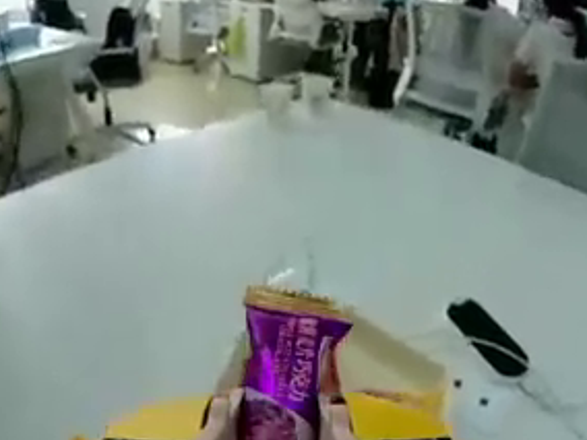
**Question:** The surface at (267, 21) is how far from the camera, in metres?
**Answer:** Roughly 3.54m from the viewpoint.

**Question:** Using depth, how far is the surface at (122, 170) from the surface at (437, 71), in metres?
**Answer:** Best guess: 1.68m.

**Question:** Now find how far the surface at (267, 21) is from the surface at (180, 319). (in metres)
**Answer:** Just about 3.60m.

**Question:** What's the camera depth reading for the surface at (575, 42), in metres?
**Answer:** Maybe 1.49m.

**Question:** How far away does the surface at (251, 48) sit from the point where this was shot, in metres?
**Answer:** Approximately 3.73m.

**Question:** Compare the surface at (354, 366) with the surface at (437, 71): which one is closer to the camera?
**Answer:** I'd say the surface at (354, 366).

**Question:** which is nearer, the surface at (180, 319) or the surface at (122, 170)
**Answer:** Pretty sure it's the surface at (180, 319).

